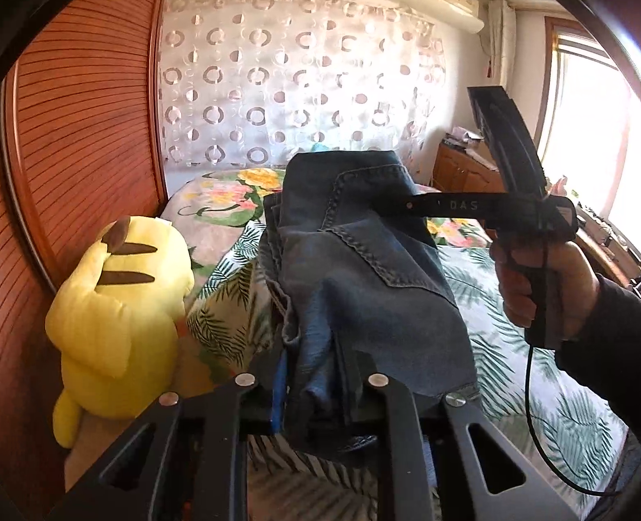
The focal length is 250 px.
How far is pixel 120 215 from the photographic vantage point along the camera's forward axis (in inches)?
23.13

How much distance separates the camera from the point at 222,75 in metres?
1.32

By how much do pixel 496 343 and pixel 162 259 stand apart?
506mm

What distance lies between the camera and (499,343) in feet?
0.74

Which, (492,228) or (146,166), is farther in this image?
(146,166)

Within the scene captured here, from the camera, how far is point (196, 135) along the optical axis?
5.119 feet

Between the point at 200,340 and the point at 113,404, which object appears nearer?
the point at 113,404

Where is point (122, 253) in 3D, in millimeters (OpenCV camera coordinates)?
(-328, -15, 329)

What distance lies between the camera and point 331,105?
5.424 feet

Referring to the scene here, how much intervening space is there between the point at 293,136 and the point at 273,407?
6.428ft

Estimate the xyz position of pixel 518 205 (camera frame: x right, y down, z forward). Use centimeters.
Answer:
(13.3, -3.8, 12.9)

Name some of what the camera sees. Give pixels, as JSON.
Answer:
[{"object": "bed", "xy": [503, 323]}, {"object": "pants", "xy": [360, 282]}, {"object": "reddish-brown slatted wardrobe door", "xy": [72, 159]}]

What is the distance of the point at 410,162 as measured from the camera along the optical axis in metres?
1.98

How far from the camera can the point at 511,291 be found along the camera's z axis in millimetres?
162

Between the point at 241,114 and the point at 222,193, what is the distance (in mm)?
1045

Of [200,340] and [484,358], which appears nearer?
[484,358]

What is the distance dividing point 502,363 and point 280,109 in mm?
1902

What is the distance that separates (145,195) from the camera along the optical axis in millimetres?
757
